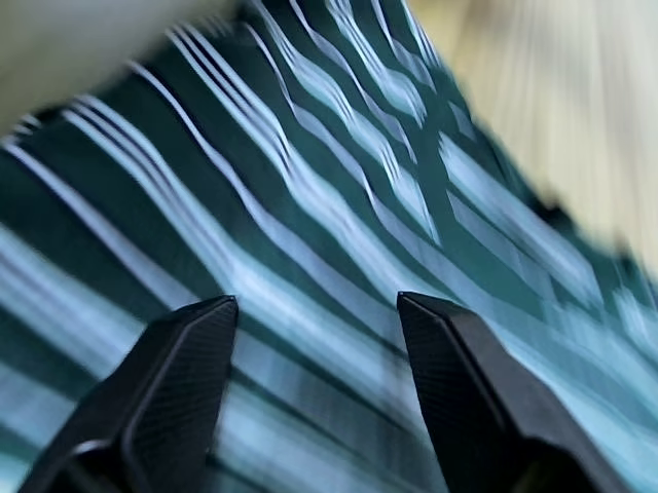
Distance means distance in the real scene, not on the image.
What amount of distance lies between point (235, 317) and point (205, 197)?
42 mm

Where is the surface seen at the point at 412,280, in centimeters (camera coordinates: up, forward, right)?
(-0.7, 12.5, 3.4)

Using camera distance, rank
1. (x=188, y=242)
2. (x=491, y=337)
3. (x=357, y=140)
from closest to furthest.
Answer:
(x=491, y=337) → (x=188, y=242) → (x=357, y=140)

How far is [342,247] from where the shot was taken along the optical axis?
0.383ft

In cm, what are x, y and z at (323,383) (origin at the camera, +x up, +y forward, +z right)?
(-3.6, 9.4, -0.2)

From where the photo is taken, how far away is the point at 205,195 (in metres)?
0.102

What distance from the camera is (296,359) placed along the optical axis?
0.095 m

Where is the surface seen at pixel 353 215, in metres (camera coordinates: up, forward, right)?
(0.020, 0.125, 0.010)

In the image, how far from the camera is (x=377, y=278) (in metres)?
0.118

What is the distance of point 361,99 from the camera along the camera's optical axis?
0.156 m

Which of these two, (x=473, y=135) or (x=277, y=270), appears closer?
(x=277, y=270)

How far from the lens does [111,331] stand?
8.2 cm

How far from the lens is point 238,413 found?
8.4 cm

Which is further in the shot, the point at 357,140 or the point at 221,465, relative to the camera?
the point at 357,140

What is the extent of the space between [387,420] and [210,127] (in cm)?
11.4

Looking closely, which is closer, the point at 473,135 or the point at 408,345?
the point at 408,345

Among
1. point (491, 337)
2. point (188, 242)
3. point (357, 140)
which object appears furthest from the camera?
point (357, 140)

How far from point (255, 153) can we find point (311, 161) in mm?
22

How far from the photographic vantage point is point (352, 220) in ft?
0.406

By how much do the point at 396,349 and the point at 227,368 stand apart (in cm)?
5.6

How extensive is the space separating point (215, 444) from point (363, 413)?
42 millimetres

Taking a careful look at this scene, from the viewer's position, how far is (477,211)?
0.160 meters

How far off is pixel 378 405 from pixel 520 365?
0.161 feet
